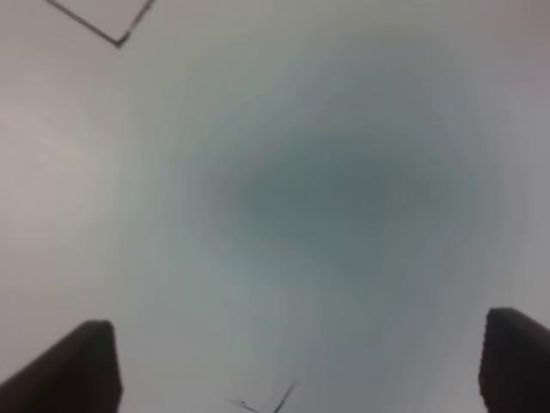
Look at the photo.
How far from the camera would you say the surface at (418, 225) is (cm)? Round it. 34
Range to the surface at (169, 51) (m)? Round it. 0.29
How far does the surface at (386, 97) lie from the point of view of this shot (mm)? 319
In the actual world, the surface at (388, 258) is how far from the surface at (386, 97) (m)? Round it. 0.10
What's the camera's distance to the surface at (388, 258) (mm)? 337
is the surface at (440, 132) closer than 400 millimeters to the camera yes
